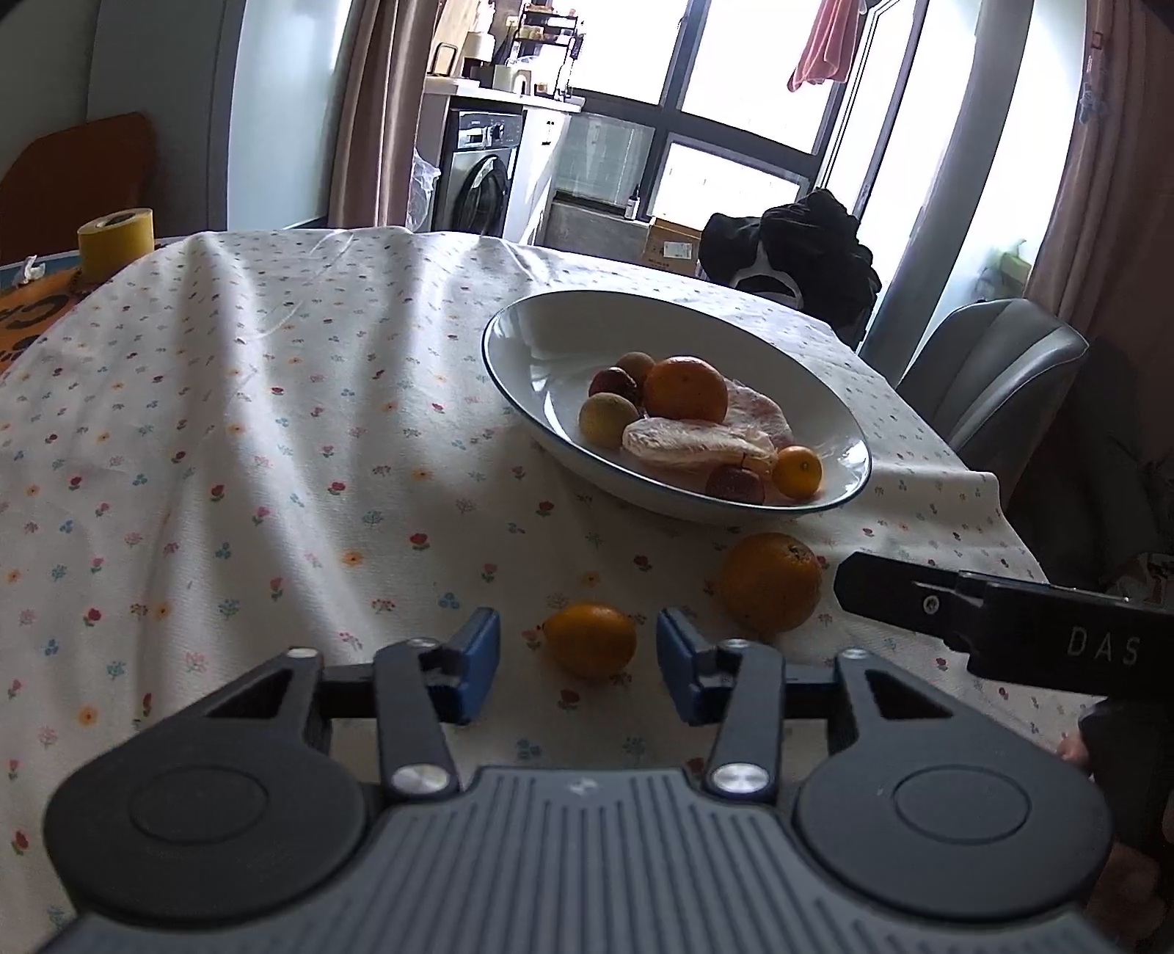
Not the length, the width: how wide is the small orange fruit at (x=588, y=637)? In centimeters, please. 2.7 centimeters
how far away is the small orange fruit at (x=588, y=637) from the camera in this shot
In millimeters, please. 163 millimeters
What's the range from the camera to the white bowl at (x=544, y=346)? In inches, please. 11.6 inches
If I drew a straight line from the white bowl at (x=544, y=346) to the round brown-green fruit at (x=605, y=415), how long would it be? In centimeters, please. 7.4 centimeters
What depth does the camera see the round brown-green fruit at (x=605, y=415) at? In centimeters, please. 24.7 centimeters
